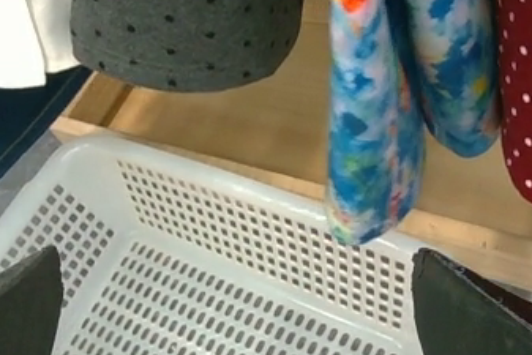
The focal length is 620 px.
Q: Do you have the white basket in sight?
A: yep
